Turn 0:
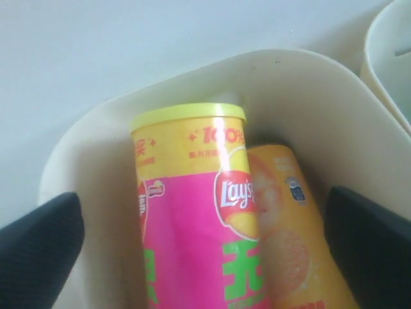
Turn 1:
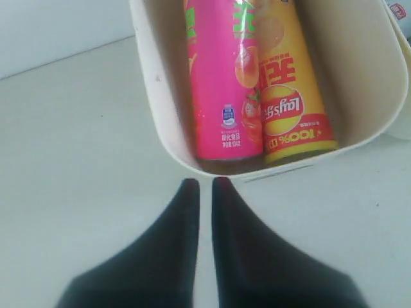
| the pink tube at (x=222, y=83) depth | 280 mm |
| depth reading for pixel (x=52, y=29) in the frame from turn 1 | 382 mm |
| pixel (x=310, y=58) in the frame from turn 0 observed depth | 178 mm |
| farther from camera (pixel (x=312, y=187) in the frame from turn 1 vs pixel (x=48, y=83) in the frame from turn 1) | Pixel (x=48, y=83) in the frame from turn 1 |
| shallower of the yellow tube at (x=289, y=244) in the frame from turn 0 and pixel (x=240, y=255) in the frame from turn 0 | Pixel (x=240, y=255) in the frame from turn 0 |
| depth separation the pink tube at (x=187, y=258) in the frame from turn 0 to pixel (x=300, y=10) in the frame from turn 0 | 34 mm |
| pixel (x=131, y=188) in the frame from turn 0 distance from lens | 227 mm |
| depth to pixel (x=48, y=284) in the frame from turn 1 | 370 mm |
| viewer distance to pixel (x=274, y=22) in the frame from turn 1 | 310 mm |
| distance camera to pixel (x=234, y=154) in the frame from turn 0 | 171 mm |
